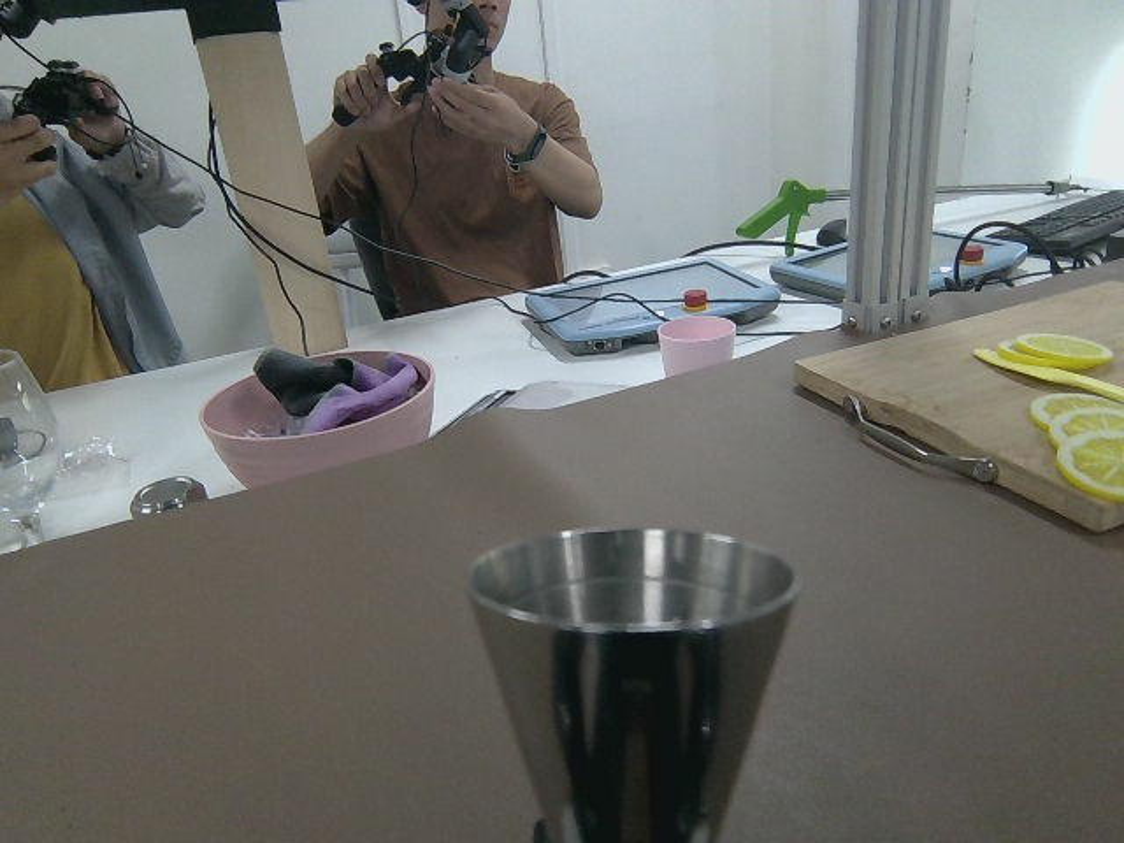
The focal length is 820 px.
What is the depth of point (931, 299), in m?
0.712
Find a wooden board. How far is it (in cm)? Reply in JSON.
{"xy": [919, 381], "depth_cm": 53.3}
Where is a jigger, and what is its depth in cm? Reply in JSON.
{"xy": [634, 640], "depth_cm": 16.2}
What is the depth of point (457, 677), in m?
0.347
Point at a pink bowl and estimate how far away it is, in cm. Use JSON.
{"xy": [243, 408], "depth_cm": 72.6}
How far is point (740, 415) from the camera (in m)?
0.555
